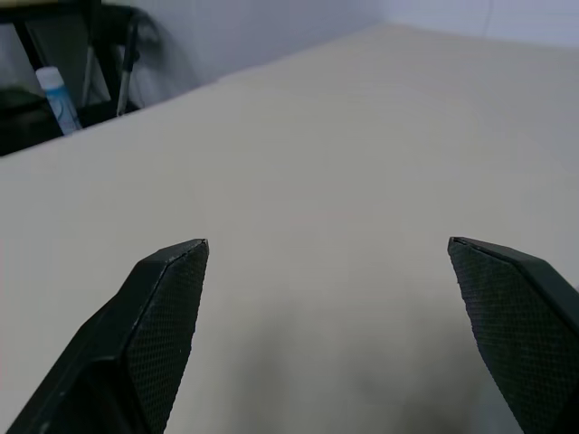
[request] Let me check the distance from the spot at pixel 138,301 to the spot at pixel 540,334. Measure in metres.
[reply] 0.075 m
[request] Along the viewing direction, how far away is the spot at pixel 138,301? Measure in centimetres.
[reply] That's 6.5 cm.
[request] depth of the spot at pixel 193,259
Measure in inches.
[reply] The camera is 3.6 in from the spot at pixel 193,259.
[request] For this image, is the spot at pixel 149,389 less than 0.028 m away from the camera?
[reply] nope
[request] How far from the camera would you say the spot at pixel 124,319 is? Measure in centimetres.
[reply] The spot at pixel 124,319 sits about 6.2 cm away.
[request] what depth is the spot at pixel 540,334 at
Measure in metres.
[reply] Around 0.066 m.
